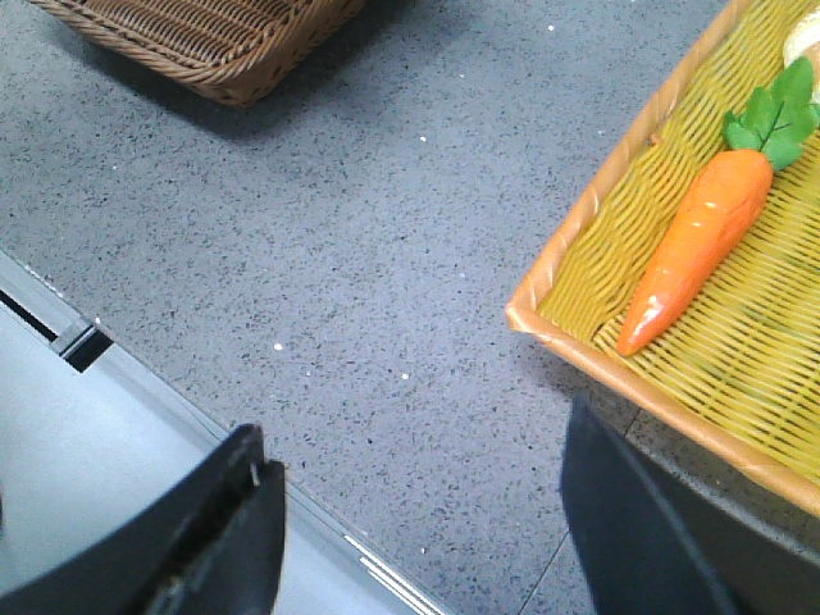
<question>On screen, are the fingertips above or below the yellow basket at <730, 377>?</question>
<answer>below</answer>
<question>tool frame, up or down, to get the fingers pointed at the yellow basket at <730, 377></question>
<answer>down</answer>
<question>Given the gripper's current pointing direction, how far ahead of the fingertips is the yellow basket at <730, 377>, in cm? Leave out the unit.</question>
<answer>19.0</answer>
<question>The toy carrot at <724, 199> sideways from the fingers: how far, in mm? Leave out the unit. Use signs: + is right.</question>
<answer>164</answer>
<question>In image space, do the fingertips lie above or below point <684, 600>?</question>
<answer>above</answer>
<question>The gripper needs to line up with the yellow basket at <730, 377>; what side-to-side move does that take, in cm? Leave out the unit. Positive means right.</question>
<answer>16.0</answer>
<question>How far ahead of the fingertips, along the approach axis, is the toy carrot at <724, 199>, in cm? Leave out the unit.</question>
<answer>23.6</answer>
